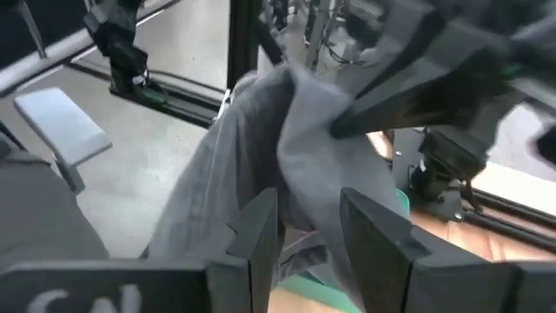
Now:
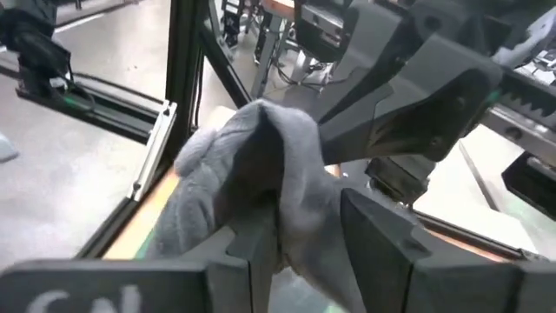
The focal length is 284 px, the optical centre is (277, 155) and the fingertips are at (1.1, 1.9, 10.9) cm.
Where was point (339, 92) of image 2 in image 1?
[372, 73]
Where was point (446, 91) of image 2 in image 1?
[463, 68]
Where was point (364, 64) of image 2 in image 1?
[394, 50]
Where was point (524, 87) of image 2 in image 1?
[542, 61]
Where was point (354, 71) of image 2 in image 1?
[385, 56]
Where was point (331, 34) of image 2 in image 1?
[372, 22]
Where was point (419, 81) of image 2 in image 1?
[440, 61]
